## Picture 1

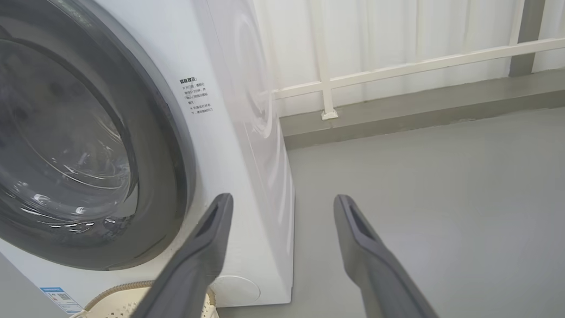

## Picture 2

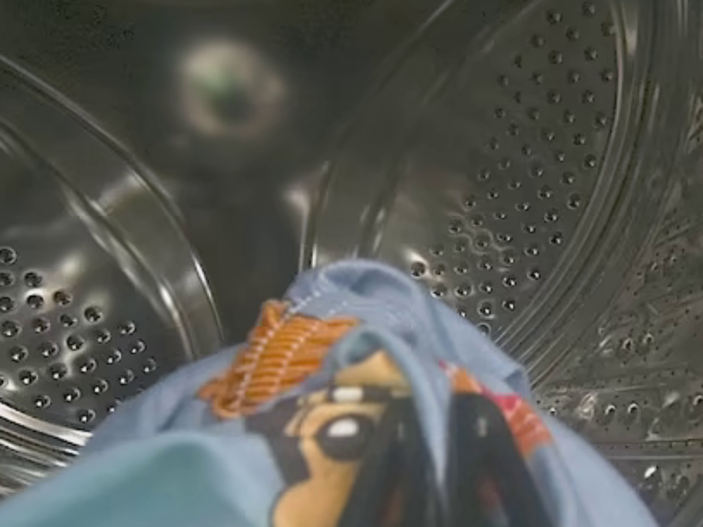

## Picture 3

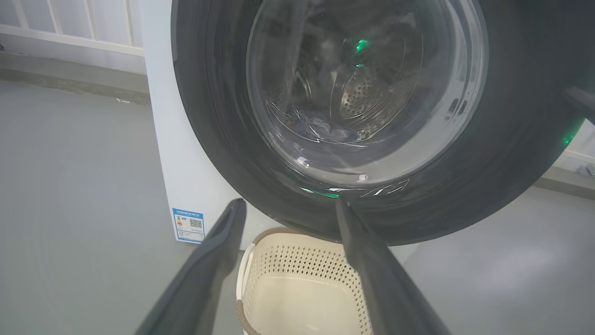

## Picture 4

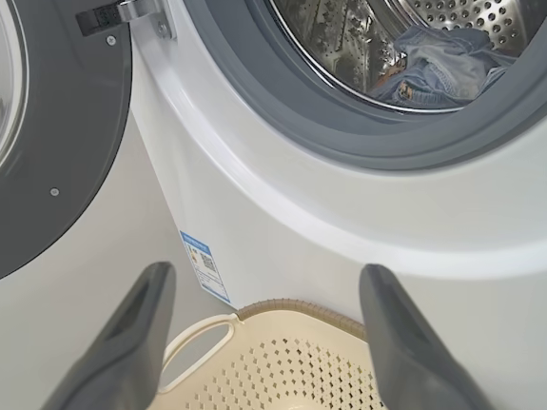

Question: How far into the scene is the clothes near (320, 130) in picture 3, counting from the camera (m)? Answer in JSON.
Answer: {"value_m": 0.412}

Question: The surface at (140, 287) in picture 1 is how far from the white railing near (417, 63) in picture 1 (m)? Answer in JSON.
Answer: {"value_m": 1.339}

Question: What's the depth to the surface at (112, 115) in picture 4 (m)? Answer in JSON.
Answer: {"value_m": 0.450}

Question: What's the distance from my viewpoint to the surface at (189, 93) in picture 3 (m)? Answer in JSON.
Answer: {"value_m": 0.330}

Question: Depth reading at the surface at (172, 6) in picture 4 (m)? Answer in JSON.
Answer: {"value_m": 0.433}

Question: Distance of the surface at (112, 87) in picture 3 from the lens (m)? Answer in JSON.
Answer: {"value_m": 1.095}

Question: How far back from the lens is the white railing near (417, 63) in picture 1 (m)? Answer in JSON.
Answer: {"value_m": 1.237}

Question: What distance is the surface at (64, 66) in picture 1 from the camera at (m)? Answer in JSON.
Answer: {"value_m": 0.325}

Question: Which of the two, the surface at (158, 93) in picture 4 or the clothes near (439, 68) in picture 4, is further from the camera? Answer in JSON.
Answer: {"value": "surface at (158, 93) in picture 4"}

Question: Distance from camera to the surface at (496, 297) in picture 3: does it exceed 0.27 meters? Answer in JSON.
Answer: {"value": true}

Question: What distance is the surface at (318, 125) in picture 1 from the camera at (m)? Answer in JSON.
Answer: {"value_m": 1.287}

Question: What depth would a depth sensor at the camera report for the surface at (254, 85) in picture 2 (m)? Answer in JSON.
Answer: {"value_m": 0.467}

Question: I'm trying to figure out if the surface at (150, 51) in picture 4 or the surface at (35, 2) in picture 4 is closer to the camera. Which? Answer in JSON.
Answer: {"value": "surface at (35, 2) in picture 4"}

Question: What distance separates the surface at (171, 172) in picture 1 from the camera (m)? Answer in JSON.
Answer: {"value_m": 0.357}

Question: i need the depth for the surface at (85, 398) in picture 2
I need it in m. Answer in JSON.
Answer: {"value_m": 0.522}

